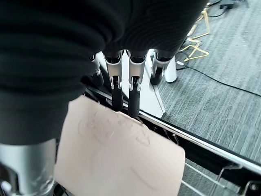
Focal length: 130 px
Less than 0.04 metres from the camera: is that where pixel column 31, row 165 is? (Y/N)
N

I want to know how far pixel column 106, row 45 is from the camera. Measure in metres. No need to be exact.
Maybe 0.08 metres.

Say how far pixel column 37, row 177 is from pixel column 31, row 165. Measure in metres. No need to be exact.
Looks like 0.01 metres.

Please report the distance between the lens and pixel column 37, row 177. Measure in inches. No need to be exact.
Looks like 3 inches.

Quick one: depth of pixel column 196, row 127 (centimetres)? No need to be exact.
That's 57 centimetres.

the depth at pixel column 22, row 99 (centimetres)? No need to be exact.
Somewhere near 5 centimetres.

